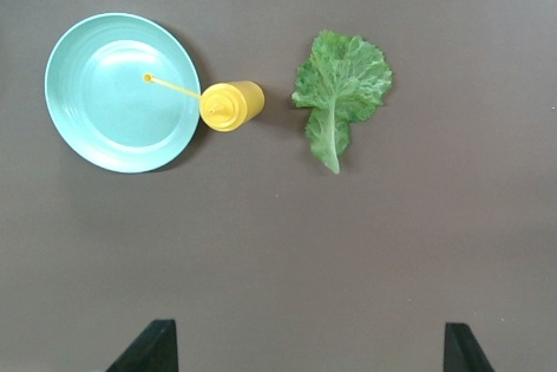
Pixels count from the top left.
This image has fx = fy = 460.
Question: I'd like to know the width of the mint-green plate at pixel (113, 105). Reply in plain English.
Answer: Around 6.5 inches across.

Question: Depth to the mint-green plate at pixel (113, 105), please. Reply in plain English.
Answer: Approximately 23.4 inches.

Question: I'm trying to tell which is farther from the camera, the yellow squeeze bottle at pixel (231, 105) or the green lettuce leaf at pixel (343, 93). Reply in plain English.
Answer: the green lettuce leaf

